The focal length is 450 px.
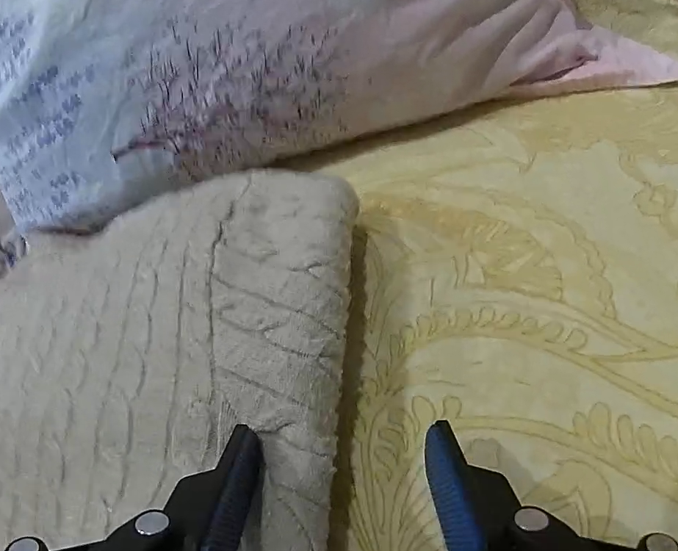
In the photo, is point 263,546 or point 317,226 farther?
point 317,226

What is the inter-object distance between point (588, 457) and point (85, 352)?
183 millimetres

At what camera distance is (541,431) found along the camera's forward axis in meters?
0.123

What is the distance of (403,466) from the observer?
13.4 cm

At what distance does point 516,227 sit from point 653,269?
0.059 meters

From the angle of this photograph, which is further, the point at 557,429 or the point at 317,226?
the point at 317,226

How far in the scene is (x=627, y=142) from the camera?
18.1cm

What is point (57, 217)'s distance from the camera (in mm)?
262

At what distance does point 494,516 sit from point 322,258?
99mm

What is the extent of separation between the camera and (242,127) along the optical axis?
0.225 m

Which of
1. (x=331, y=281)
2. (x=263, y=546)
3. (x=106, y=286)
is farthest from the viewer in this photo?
(x=106, y=286)

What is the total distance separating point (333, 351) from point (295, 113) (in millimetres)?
138

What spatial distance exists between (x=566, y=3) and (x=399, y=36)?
140mm

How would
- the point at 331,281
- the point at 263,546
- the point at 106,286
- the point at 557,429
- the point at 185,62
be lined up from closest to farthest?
1. the point at 263,546
2. the point at 557,429
3. the point at 331,281
4. the point at 106,286
5. the point at 185,62

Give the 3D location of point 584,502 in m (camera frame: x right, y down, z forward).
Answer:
(0.071, 0.064, 0.105)

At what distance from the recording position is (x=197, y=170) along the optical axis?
0.808 ft

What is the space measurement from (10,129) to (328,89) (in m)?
0.217

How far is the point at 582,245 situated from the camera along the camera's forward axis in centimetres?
15.8

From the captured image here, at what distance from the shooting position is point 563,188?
178 millimetres

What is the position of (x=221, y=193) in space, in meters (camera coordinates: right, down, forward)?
(-0.050, -0.035, 0.186)

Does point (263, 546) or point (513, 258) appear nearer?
point (263, 546)

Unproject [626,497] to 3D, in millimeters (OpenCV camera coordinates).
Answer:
(84, 62, 100)

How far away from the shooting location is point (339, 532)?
0.128 metres
